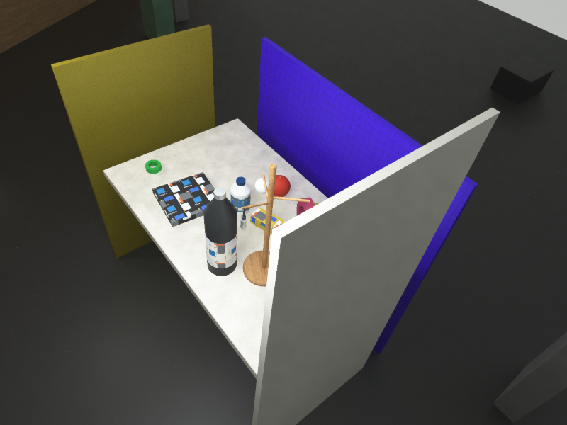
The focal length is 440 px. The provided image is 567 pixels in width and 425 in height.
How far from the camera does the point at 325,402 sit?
1.804 meters

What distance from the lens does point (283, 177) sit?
1.500 m

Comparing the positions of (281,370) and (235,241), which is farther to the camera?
(235,241)

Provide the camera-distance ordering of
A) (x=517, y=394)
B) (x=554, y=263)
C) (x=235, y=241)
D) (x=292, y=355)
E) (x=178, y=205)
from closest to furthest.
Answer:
(x=292, y=355) < (x=235, y=241) < (x=178, y=205) < (x=517, y=394) < (x=554, y=263)

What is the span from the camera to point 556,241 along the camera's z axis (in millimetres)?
2521

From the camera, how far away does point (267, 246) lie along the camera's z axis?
123.3cm

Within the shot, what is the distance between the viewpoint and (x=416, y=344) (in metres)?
2.014

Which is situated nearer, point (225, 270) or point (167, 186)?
point (225, 270)

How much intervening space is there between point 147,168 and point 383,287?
2.946 ft

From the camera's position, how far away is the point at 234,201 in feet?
4.666

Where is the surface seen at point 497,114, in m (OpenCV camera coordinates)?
(0.455, -0.208, 0.932)

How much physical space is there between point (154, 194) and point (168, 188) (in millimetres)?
49

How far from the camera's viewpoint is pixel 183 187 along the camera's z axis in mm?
1495

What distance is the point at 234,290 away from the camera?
126.7 centimetres

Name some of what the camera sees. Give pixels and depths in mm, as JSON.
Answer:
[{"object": "box", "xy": [185, 198], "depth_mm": 1461}, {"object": "bottle", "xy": [220, 234], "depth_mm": 1151}]

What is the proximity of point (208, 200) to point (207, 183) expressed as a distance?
0.078 metres

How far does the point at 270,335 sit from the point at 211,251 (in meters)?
0.396

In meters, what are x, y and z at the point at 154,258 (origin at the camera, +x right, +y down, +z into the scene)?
(-0.650, 0.233, 2.206)
